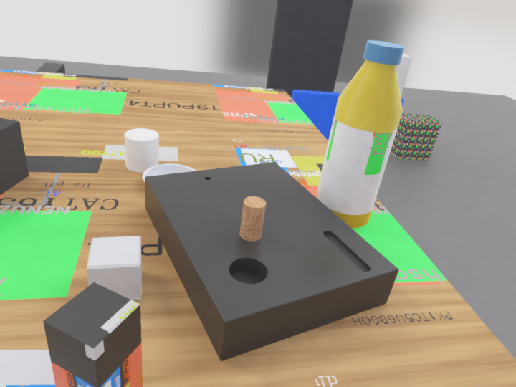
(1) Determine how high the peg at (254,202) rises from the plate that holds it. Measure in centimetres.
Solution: about 2.8 cm
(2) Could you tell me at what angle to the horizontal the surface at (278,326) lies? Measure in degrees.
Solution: about 90°
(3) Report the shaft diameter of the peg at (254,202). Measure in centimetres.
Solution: about 1.6 cm
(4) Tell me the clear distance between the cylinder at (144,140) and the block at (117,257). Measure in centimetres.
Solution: about 15.5 cm
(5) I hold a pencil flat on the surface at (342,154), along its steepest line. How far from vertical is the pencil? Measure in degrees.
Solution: about 0°
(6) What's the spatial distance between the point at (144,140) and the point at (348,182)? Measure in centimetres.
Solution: about 20.6 cm
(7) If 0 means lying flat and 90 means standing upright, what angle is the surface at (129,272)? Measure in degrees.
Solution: about 90°
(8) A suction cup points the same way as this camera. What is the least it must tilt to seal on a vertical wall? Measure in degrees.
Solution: about 29°
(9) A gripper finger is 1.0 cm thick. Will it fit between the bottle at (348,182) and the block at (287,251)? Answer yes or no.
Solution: yes
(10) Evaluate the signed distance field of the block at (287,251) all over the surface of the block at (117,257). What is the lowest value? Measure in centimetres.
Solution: about 2.3 cm
